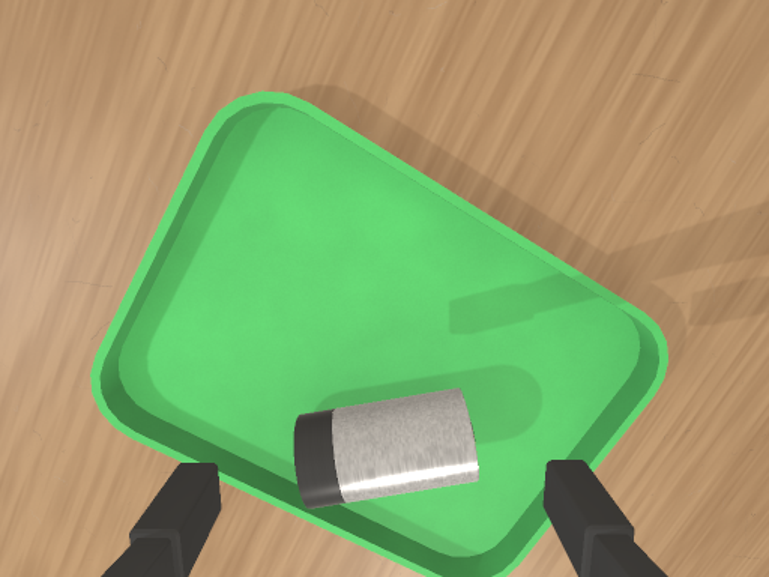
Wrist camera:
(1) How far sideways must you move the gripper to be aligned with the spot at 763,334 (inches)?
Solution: Right: 6.0 in
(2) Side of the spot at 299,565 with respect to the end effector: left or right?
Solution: Left
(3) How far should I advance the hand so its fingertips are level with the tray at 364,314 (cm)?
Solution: 7.6 cm
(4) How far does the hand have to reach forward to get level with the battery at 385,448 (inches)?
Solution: 1.8 in
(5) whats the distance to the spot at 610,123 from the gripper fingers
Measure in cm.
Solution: 14.2 cm
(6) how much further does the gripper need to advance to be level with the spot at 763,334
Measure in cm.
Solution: 8.3 cm
